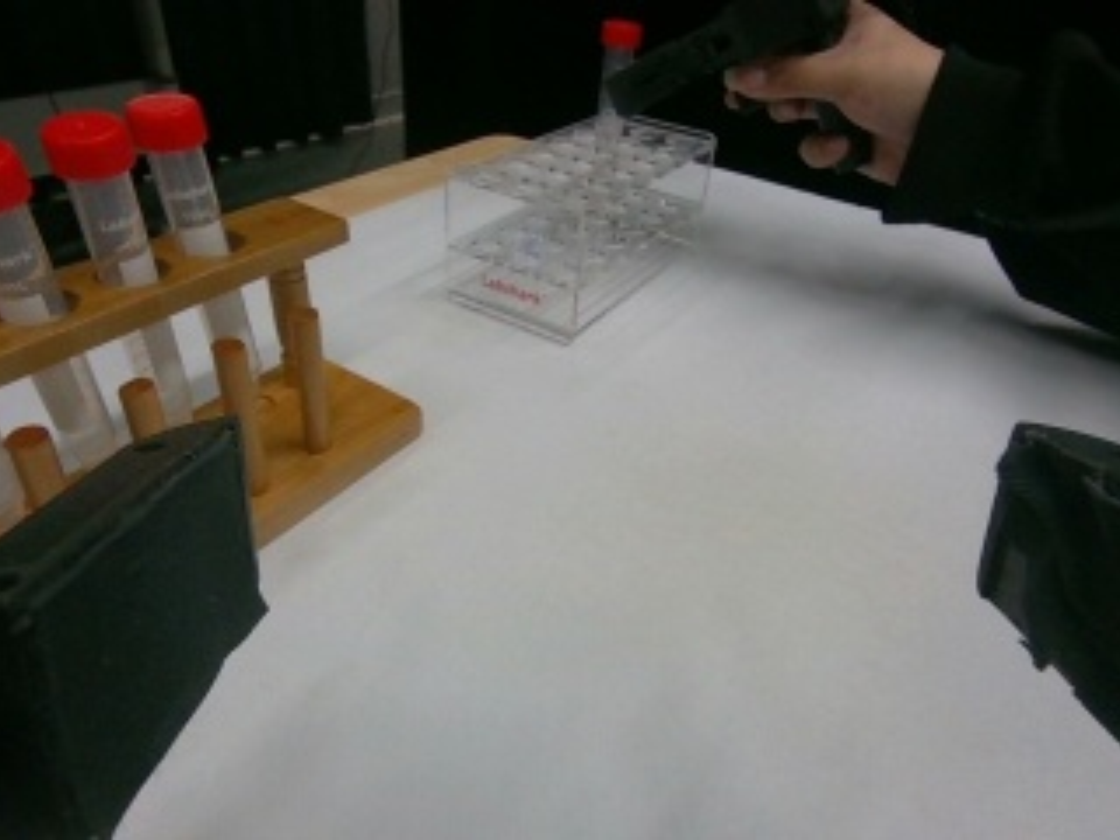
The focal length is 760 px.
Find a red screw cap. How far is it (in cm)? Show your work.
Location: (85, 134)
Endpoints: (87, 113), (87, 180)
Apparent span = 180 - 113 = 67 px
Physical span ≈ 1.9 cm
Depth = focal length · physical span / apparent span = 760 · 1.9 / 67 = 21.6 cm
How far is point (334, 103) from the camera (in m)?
2.490
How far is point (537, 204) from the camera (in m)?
0.358
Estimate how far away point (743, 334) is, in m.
0.407
